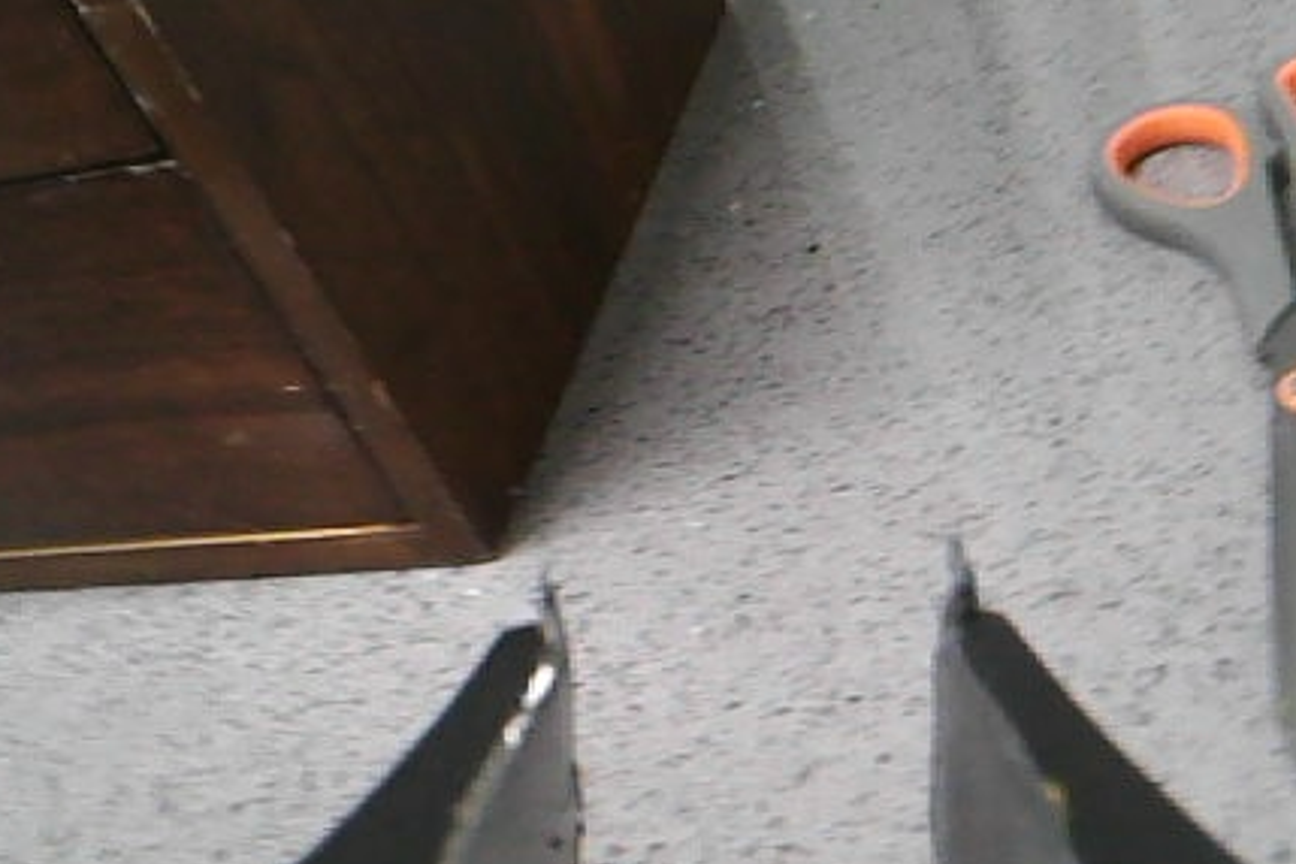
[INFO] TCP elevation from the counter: 12.9 cm
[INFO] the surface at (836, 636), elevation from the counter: 0.0 cm
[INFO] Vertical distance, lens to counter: 22.3 cm
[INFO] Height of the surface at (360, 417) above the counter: 5.0 cm
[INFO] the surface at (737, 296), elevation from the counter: 0.0 cm
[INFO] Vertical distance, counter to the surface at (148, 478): 3.6 cm
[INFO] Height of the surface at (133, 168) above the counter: 11.7 cm
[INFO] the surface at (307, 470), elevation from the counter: 3.5 cm
